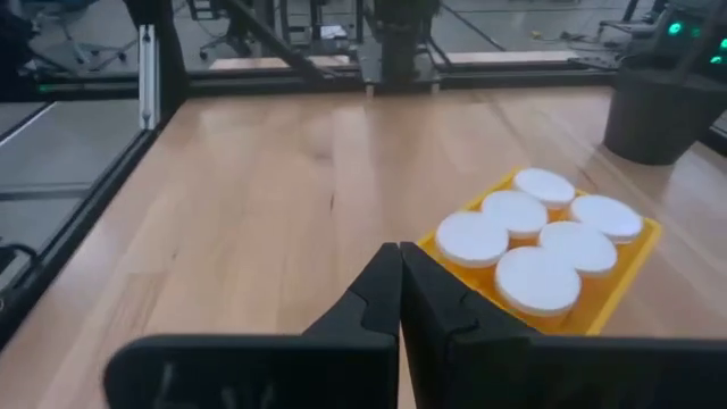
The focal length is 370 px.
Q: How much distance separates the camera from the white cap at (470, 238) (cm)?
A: 24.4 centimetres
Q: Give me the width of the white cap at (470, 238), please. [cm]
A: 4.4 centimetres
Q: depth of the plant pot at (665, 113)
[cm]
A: 39.2 centimetres
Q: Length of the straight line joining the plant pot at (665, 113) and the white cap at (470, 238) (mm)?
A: 317 millimetres
